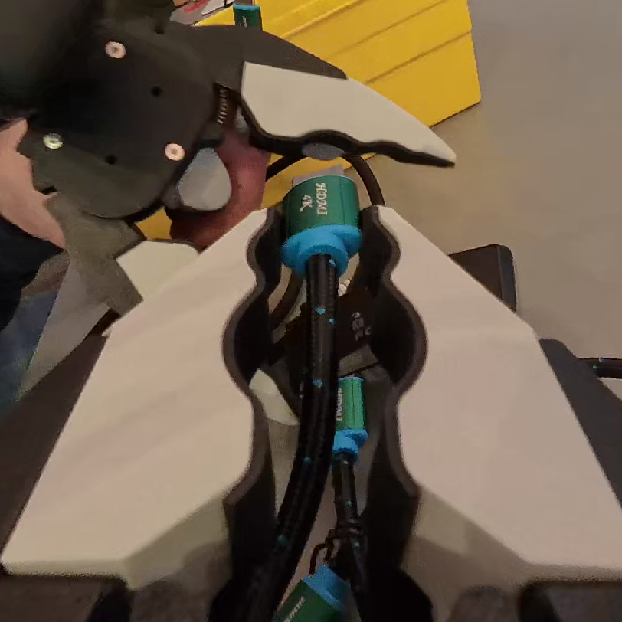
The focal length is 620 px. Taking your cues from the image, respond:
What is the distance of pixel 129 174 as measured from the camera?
8.85 inches

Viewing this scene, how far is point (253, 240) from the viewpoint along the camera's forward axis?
117mm

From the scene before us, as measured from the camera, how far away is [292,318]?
305 millimetres

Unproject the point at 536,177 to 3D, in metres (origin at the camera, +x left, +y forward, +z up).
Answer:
(-0.124, 0.327, 0.074)

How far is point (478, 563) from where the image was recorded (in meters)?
0.067

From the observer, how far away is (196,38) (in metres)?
0.231

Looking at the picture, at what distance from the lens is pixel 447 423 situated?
0.263ft

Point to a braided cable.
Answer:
[321,333]

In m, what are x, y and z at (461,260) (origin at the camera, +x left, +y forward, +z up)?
(-0.060, 0.241, 0.021)

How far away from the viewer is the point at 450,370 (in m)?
0.088

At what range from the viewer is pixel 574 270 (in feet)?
0.860
